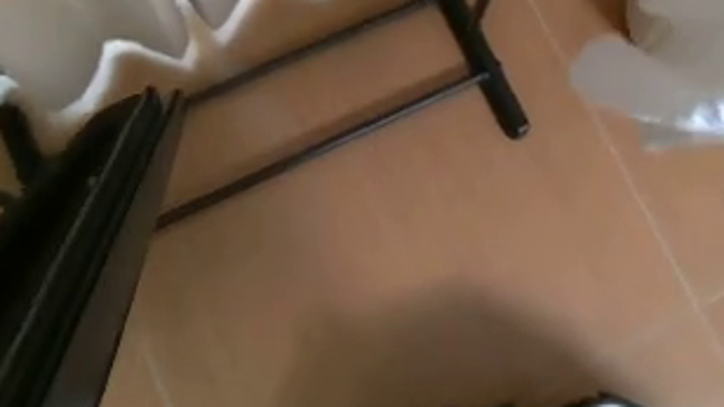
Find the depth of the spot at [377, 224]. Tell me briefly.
The spot at [377, 224] appears at a camera distance of 125.9 cm.

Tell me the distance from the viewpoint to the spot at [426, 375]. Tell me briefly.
The distance between the lens and the spot at [426, 375] is 122.6 cm.

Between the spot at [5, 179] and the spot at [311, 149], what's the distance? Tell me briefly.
Taking depth into account, the spot at [5, 179] and the spot at [311, 149] are 48.6 cm apart.

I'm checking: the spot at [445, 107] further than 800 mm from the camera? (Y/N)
Y

